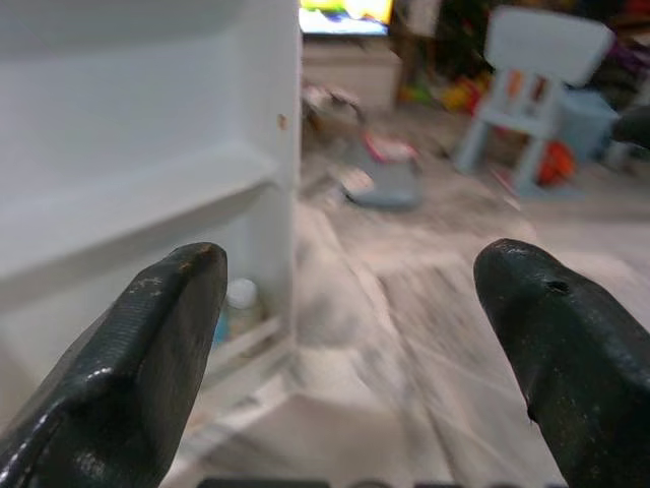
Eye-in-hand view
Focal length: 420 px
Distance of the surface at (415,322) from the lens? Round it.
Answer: The camera is 44 inches from the surface at (415,322).
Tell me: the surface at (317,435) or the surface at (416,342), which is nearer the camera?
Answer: Going with the surface at (317,435).
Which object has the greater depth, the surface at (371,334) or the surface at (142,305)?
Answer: The surface at (371,334) is deeper.
